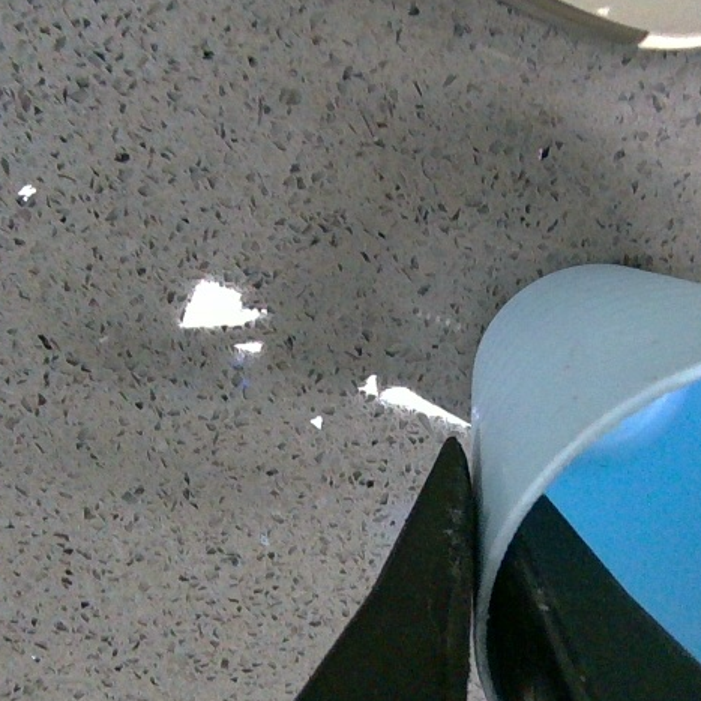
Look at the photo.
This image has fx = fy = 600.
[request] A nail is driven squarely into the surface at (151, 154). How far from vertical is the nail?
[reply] 0 deg
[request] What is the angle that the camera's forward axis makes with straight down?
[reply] 15 deg
